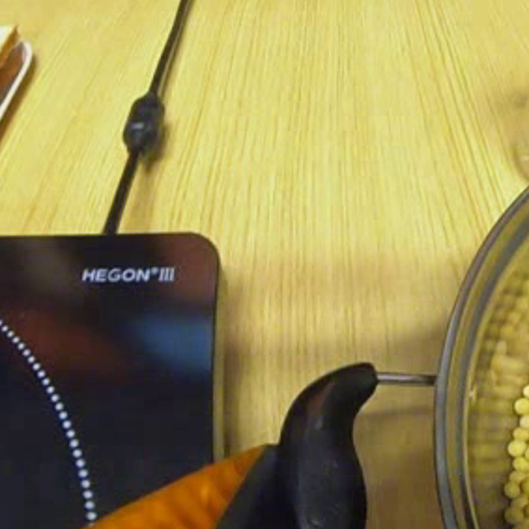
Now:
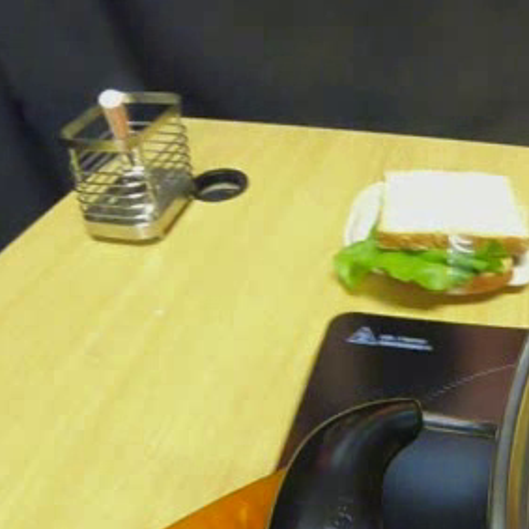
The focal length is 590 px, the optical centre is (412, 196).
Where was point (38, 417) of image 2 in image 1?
out of view
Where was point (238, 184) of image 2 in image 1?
out of view
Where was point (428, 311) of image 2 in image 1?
out of view
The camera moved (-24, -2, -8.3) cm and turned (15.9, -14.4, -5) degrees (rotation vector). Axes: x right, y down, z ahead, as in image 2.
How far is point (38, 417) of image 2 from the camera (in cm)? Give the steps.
In image 1: out of view, so can't triangulate
Depth ≈ 26.0 cm
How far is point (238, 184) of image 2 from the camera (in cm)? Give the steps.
In image 1: out of view, so can't triangulate
Depth ≈ 50.3 cm
